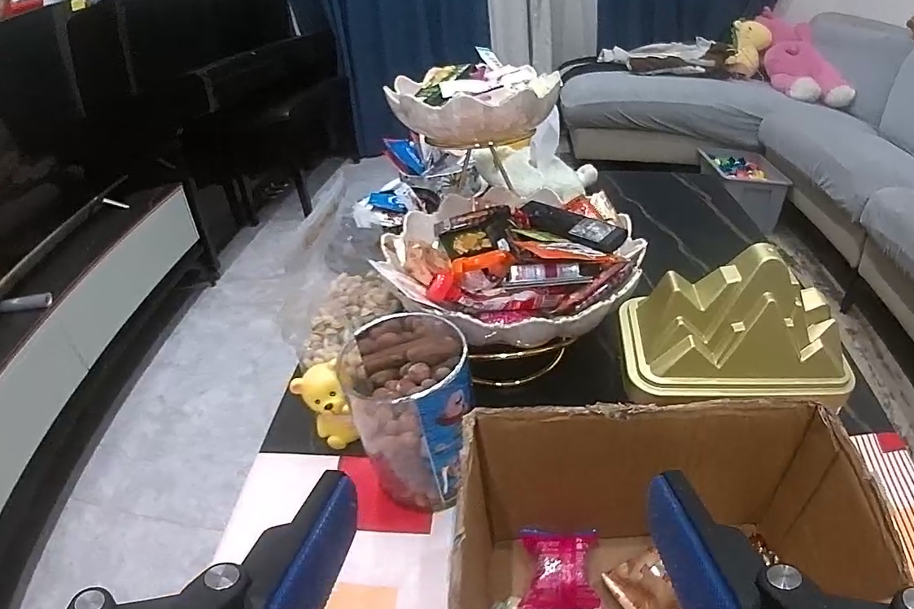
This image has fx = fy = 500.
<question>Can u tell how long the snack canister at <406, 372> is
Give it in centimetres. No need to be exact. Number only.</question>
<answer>16</answer>
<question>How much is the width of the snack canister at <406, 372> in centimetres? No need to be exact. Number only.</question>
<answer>9</answer>
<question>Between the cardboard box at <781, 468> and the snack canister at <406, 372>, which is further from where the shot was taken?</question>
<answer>snack canister</answer>
